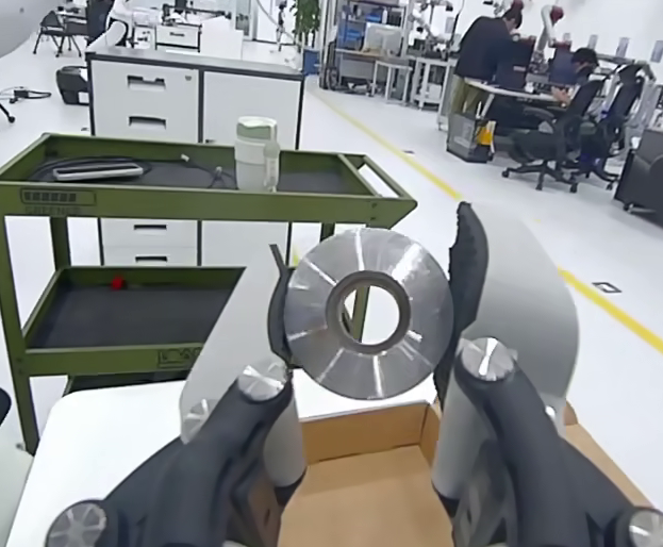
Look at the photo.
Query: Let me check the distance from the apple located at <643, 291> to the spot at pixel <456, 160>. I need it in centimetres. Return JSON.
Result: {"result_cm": null}
